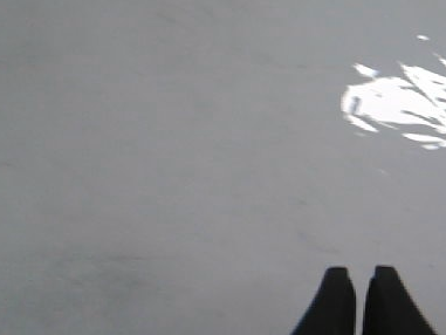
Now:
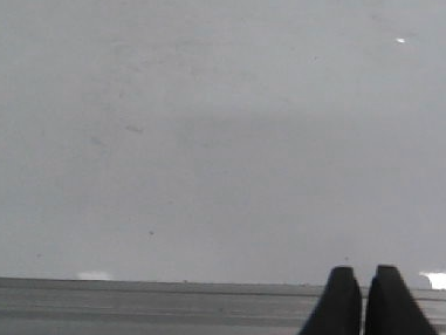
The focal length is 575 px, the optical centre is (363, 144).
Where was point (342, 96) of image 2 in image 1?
[268, 307]
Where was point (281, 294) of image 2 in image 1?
out of view
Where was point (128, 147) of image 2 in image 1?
out of view
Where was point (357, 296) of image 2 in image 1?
on the gripper
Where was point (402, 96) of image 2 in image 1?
hidden
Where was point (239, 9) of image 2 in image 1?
[178, 226]
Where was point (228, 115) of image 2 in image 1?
[161, 326]
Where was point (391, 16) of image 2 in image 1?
[314, 233]
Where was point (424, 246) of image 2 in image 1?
out of view
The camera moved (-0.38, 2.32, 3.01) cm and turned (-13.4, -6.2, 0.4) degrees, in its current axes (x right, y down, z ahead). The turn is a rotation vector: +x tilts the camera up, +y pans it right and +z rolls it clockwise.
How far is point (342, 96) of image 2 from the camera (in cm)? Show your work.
In image 1: (268, 307)
Lens distortion: small
Without the rotation = (268, 307) rotated by (13.4, 6.2, -0.4) degrees = (334, 168)
Disparity in y = 168 - 96 = 72 px
Pixels from centre = 168 - 144 = 24 px
Depth = (focal length * move down - pixels from centre * move ahead) / disparity = (575 * 2.32 - 24 * 3.01) / 72 = (1334 - 72.24) / 72 = 1261.76 / 72 = 17.5 cm
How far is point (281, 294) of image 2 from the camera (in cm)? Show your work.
In image 1: out of view, so can't triangulate
Estimated depth: about 17.1 cm
